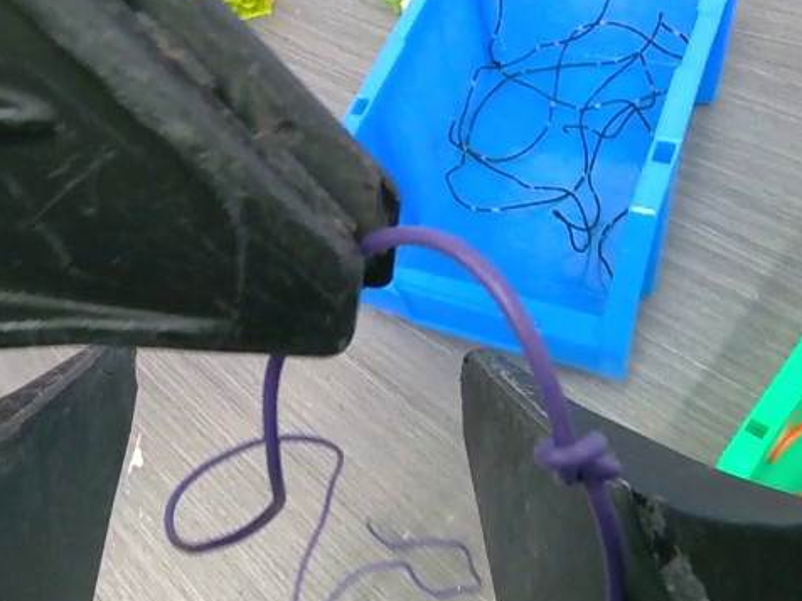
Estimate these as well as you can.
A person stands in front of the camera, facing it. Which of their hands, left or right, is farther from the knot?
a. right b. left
a. right
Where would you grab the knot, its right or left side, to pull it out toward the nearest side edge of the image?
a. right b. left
a. right
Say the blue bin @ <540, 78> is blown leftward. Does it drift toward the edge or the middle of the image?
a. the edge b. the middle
b. the middle
